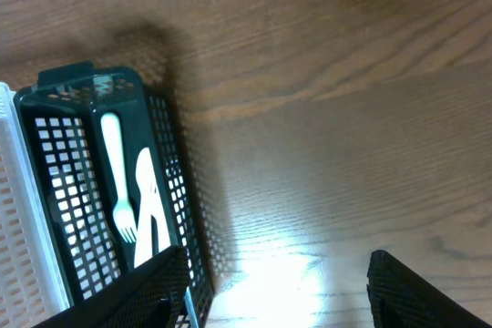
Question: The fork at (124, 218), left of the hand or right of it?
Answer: left

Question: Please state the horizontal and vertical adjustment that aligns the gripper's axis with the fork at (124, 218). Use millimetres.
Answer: 182 millimetres left, 134 millimetres down

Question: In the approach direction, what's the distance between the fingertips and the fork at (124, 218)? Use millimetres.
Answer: approximately 218 millimetres

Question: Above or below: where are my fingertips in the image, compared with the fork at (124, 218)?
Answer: below

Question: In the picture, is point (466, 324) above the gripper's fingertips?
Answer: no

